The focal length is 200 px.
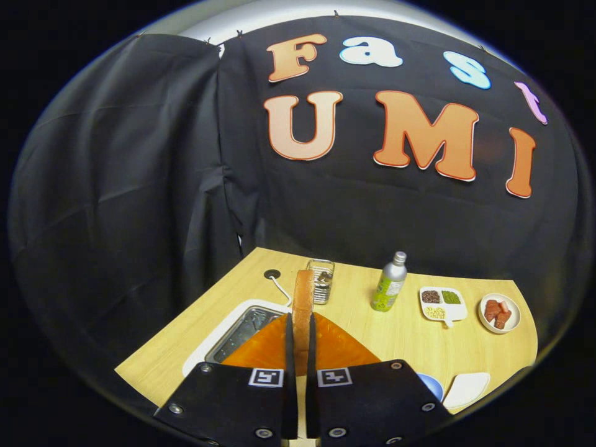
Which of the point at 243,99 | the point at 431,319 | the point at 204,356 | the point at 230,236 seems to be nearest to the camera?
the point at 204,356

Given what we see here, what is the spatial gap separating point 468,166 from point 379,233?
0.45 meters

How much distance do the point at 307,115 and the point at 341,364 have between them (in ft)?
2.66

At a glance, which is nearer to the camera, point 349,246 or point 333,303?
point 333,303

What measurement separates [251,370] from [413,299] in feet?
2.01

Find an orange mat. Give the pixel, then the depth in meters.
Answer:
(339, 347), 0.087 meters

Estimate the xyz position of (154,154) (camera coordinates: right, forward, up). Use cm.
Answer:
(-52.7, 56.8, 29.6)

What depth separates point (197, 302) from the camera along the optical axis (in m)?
0.50

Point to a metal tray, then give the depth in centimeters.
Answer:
(243,331), 25.6 centimeters

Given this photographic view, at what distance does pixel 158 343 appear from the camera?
322 millimetres

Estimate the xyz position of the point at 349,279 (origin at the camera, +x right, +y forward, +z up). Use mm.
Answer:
(169, 634, -212)

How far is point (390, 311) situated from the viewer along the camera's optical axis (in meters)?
0.47

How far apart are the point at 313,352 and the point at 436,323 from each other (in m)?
0.54

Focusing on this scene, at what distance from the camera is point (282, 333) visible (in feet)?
0.35

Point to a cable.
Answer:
(280, 288)

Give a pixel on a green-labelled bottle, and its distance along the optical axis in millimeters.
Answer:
(390, 283), 429 millimeters

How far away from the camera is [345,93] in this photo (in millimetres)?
565

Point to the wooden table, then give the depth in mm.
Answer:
[395, 336], 384 mm

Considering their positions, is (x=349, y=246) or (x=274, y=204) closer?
(x=349, y=246)

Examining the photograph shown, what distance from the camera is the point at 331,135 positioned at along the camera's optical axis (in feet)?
2.17

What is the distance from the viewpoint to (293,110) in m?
0.69

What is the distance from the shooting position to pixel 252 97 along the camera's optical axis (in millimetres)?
744
